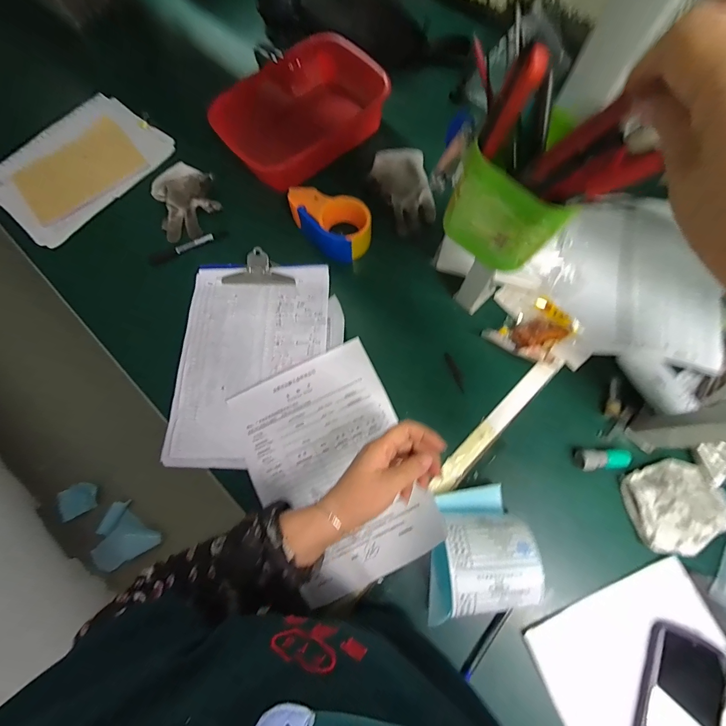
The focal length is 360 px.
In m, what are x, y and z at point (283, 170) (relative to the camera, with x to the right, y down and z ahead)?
(-0.128, -0.310, 0.574)

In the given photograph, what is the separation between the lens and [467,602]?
1.284 ft

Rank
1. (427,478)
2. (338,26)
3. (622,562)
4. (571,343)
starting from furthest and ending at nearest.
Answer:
(338,26), (571,343), (622,562), (427,478)

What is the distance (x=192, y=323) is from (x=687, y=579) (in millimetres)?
750

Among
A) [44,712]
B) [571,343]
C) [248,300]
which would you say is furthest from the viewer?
[248,300]

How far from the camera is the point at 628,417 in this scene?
19.14 inches

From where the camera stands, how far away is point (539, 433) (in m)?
0.496

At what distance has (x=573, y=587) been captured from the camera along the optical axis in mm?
440

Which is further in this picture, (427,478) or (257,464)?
(257,464)

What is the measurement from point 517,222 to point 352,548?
1.364ft

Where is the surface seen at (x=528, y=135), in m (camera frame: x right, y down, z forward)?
(0.114, -0.157, 0.245)

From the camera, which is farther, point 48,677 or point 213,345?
point 213,345

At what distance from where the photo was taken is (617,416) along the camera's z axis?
491 mm

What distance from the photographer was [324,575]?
1.476 feet

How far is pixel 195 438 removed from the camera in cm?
49.9

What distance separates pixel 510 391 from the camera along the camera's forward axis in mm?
511

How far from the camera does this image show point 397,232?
0.604 metres

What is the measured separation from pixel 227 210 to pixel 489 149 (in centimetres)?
52.7

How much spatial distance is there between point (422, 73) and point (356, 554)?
0.875 meters

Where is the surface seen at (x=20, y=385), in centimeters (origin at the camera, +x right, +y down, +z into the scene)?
(-142.8, 9.2, 148.6)

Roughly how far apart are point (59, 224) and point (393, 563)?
2.657 ft

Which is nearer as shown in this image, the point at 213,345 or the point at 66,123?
the point at 213,345

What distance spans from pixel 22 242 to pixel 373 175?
642mm
